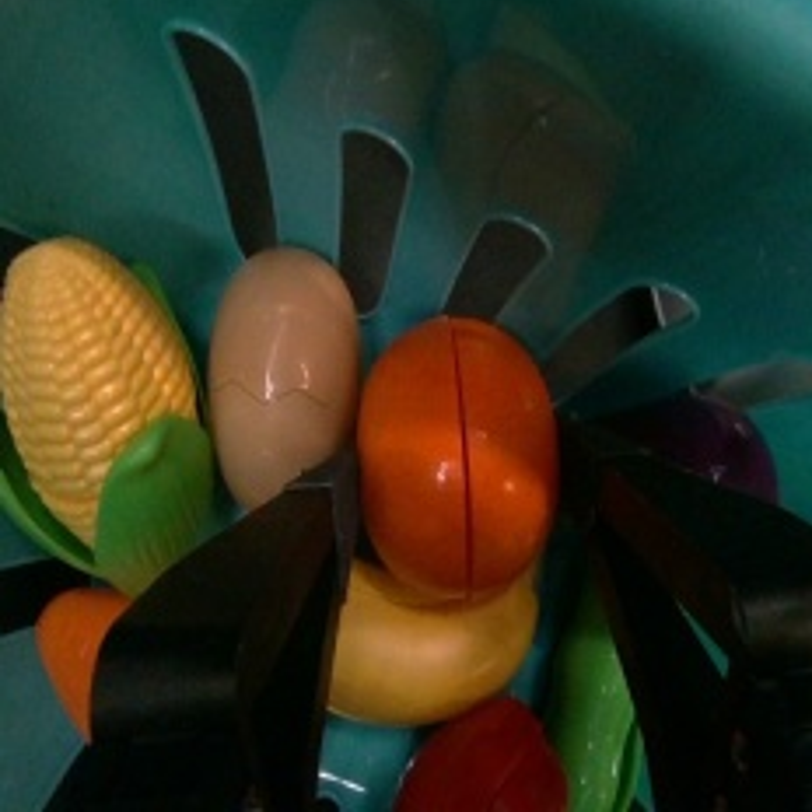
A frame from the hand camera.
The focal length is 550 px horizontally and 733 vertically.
direction to move the teal basket at (642, 152) to reach the small round bright-orange fruit at (456, 421), left or right: left
Left/right direction to push the teal basket at (642, 152) to the corn cob: left.
Sliding the teal basket at (642, 152) over to the small round bright-orange fruit at (456, 421) would move it in the image in this vertical direction: down.
